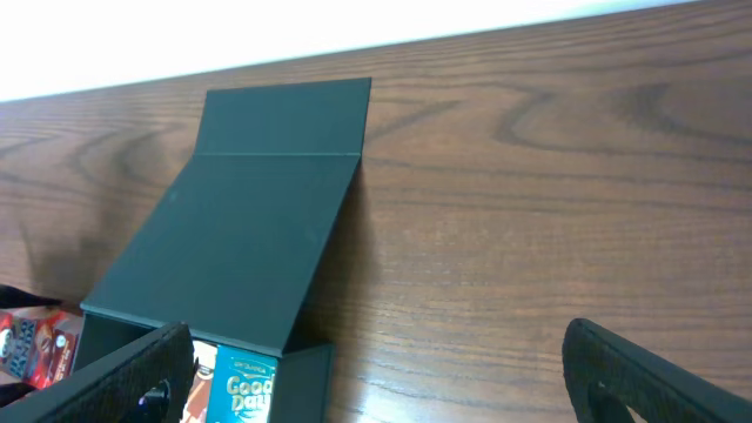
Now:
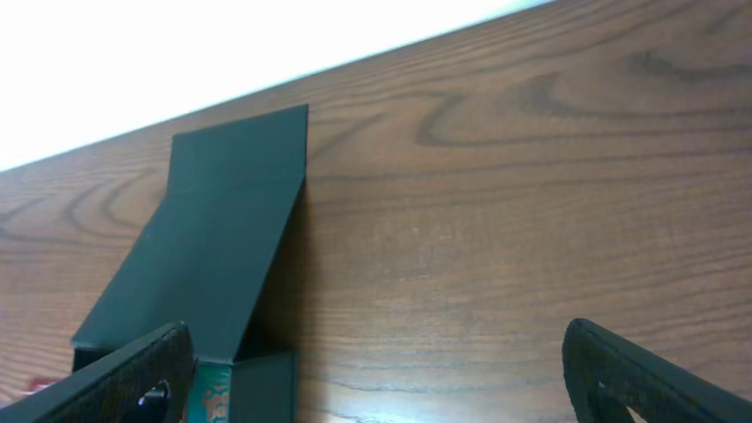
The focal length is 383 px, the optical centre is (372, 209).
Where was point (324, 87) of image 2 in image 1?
[392, 62]
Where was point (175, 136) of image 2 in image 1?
[210, 92]
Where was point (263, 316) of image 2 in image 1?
hidden
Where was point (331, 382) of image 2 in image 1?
[371, 383]
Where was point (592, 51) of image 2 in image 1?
[711, 66]
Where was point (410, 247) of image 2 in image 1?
[477, 249]
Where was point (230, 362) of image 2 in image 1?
[279, 354]
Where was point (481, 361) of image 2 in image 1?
[546, 381]
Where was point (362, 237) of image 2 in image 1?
[422, 232]
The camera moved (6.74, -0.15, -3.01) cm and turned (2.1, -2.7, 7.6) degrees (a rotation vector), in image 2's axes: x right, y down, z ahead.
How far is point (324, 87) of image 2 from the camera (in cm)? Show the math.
In image 1: (392, 62)
Lens distortion: small
Without the rotation = (392, 62) rotated by (-2.1, 2.7, -7.6) degrees = (391, 75)
Disparity in x = 391 - 324 = 67 px
Pixels from centre = 391 - 372 = 19 px
Depth = (focal length * move right - pixels from centre * move ahead) / disparity = (383 * 6.74 - 19 * (-3.01)) / 67 = (2581.42 - (-57.19)) / 67 = 2638.61 / 67 = 39.4 cm
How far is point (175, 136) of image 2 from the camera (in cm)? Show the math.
In image 1: (210, 92)
Lens distortion: small
Without the rotation = (210, 92) rotated by (-2.1, 2.7, -7.6) degrees = (220, 130)
Disparity in x = 220 - 175 = 45 px
Pixels from centre = 220 - 372 = -152 px
Depth = (focal length * move right - pixels from centre * move ahead) / disparity = (383 * 6.74 - (-152) * (-3.01)) / 45 = (2581.42 - 457.52) / 45 = 2123.9 / 45 = 47.2 cm
